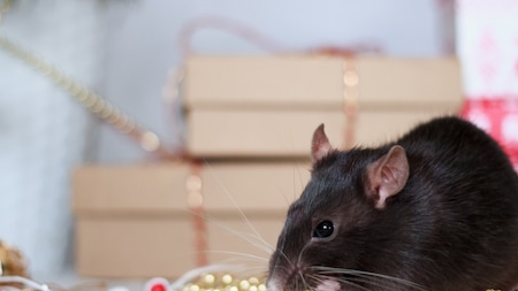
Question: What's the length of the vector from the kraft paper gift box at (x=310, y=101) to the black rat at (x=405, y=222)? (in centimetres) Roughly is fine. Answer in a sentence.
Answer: The real-world distance between the kraft paper gift box at (x=310, y=101) and the black rat at (x=405, y=222) is approximately 20cm.

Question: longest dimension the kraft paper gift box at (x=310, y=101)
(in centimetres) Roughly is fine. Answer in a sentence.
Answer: The estimated length of the kraft paper gift box at (x=310, y=101) is 18cm.

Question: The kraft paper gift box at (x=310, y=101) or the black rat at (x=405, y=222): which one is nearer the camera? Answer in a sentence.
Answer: Between the kraft paper gift box at (x=310, y=101) and the black rat at (x=405, y=222), the one that comes first in depth is the black rat.

